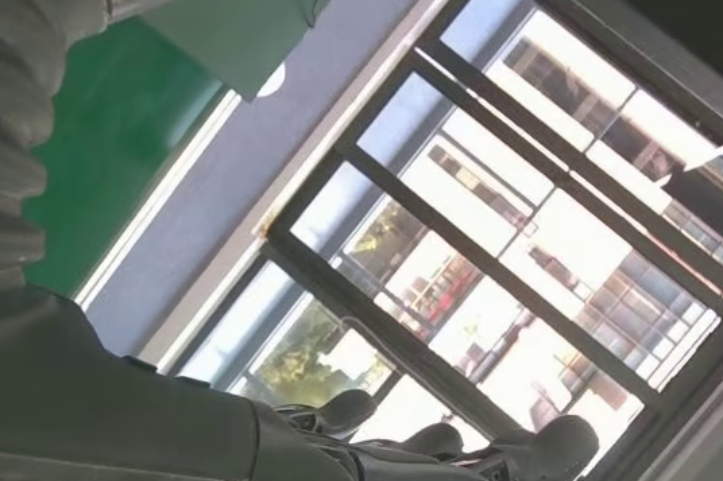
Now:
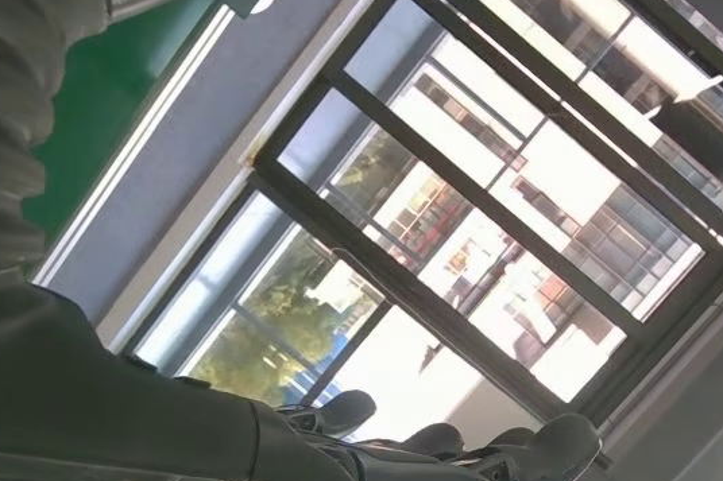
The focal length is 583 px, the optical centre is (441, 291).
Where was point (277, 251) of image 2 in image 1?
[290, 318]
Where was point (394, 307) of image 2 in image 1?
[405, 376]
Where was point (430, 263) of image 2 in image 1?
[443, 329]
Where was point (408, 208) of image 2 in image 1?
[421, 274]
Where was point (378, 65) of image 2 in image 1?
[390, 138]
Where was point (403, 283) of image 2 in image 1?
[414, 352]
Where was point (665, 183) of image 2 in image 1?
[676, 249]
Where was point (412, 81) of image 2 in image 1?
[423, 152]
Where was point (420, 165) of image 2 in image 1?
[431, 233]
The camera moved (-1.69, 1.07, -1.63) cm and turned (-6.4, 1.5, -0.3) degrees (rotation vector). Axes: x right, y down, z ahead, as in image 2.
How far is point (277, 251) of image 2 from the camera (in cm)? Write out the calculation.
Same point in image 1: (290, 318)
Lens distortion: small
Without the rotation = (290, 318) rotated by (6.4, -1.5, 0.3) degrees = (273, 252)
Disparity in x = 273 − 277 = -4 px, too small to triangulate
Estimated depth ≈ 302.7 cm
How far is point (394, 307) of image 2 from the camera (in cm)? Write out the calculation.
Same point in image 1: (405, 376)
Lens distortion: small
Without the rotation = (405, 376) rotated by (6.4, -1.5, 0.3) degrees = (390, 310)
Disparity in x = 390 − 394 = -4 px, too small to triangulate
Estimated depth ≈ 298.5 cm
